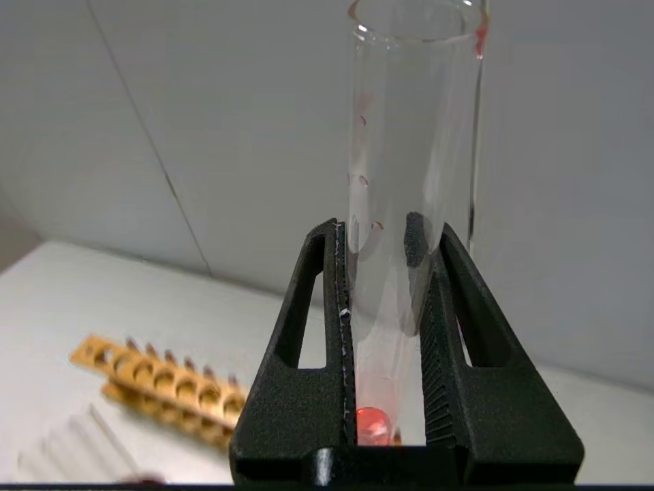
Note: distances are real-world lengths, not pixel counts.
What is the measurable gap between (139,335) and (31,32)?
393mm

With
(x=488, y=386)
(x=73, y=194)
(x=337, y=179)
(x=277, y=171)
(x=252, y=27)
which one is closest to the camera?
(x=488, y=386)

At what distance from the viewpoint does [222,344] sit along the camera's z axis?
1.960 ft

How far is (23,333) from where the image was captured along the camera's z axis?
26.11 inches

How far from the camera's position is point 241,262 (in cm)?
65.0

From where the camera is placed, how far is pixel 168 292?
2.281 feet

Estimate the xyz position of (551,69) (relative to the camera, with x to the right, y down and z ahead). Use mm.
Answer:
(157, -123, 304)

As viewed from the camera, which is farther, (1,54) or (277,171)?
(1,54)

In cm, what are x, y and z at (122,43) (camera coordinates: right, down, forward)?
(-21.5, -21.2, 47.3)

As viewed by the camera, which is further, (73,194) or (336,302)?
(73,194)

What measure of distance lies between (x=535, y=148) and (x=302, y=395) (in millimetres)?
308

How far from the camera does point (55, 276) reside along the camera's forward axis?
30.02 inches

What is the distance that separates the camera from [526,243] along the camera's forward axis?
0.404 meters

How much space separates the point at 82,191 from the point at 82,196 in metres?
0.015

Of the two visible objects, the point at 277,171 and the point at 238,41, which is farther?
the point at 277,171

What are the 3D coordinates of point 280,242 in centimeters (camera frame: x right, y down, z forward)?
(-6.0, -0.4, 57.7)

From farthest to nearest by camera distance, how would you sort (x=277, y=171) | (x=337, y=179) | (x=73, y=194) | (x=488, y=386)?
(x=73, y=194) → (x=277, y=171) → (x=337, y=179) → (x=488, y=386)

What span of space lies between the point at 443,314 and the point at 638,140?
0.267m

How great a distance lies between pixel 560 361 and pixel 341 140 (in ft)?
1.121

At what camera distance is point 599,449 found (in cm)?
41.6

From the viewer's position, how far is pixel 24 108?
24.41 inches

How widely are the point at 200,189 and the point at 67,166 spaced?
24.8 cm

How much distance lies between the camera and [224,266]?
0.676 meters
